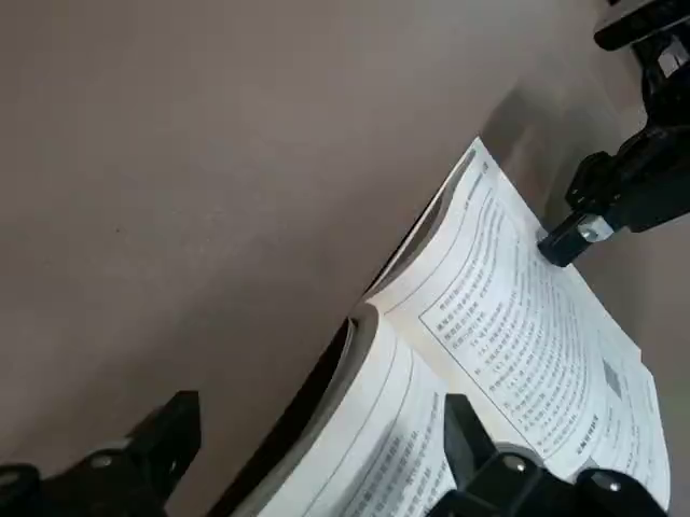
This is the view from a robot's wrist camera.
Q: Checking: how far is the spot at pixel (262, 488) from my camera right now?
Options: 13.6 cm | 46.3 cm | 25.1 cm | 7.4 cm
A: 13.6 cm
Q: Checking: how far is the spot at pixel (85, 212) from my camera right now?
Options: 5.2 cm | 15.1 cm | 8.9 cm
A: 15.1 cm
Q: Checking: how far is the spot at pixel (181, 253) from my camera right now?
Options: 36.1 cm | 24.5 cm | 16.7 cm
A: 16.7 cm
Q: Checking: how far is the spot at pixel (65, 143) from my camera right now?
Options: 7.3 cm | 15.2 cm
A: 15.2 cm
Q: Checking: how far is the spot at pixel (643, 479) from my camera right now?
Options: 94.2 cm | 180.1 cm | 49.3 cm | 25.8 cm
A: 25.8 cm
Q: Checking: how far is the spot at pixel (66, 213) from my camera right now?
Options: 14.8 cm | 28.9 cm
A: 14.8 cm
